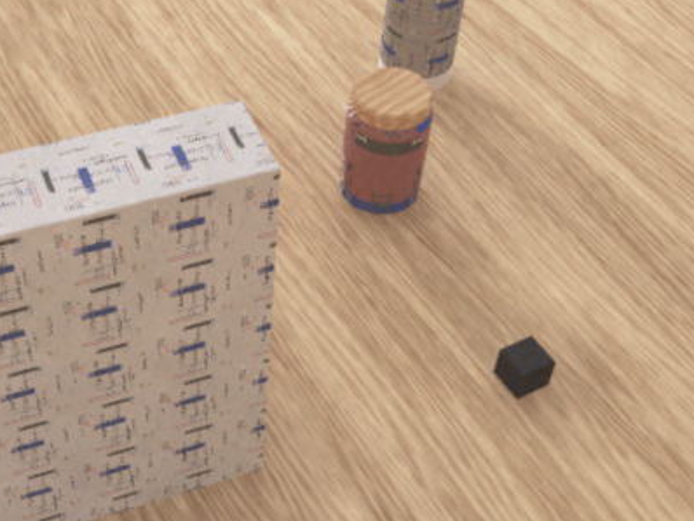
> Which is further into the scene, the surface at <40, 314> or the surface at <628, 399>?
The surface at <628, 399>.
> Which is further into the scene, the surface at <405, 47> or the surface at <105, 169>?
The surface at <405, 47>.
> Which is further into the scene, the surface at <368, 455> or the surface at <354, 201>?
The surface at <354, 201>.
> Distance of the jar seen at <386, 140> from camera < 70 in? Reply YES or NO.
YES.
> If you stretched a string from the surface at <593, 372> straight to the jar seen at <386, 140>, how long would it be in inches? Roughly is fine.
9 in.
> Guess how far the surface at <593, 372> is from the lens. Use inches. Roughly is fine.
36 in.
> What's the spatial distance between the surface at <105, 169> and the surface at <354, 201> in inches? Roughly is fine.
16 in.
